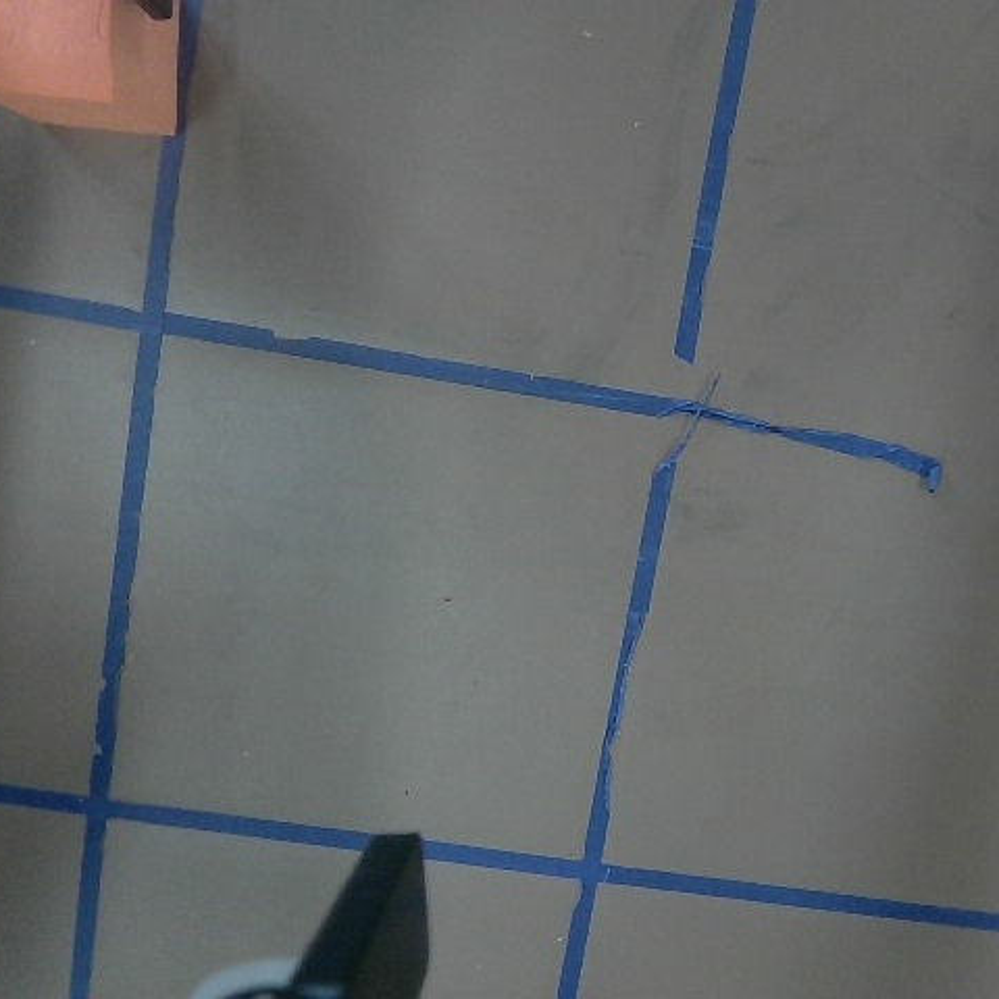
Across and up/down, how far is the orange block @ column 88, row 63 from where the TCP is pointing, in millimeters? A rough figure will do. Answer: Move 227 millimetres to the left and 204 millimetres up.
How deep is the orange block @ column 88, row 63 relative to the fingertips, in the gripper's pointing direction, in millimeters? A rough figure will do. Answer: Estimated 230 millimetres.
